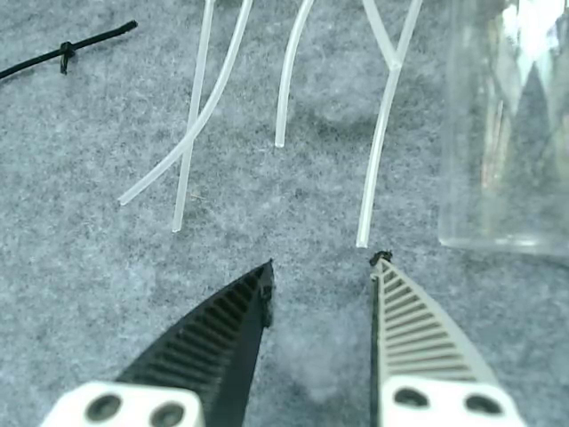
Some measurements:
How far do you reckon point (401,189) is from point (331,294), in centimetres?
4.1 centimetres
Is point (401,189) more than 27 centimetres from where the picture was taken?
no
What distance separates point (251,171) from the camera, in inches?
5.7 inches
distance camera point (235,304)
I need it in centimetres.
11.1 centimetres
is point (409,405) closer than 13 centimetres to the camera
yes
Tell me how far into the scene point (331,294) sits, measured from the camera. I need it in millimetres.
134 millimetres
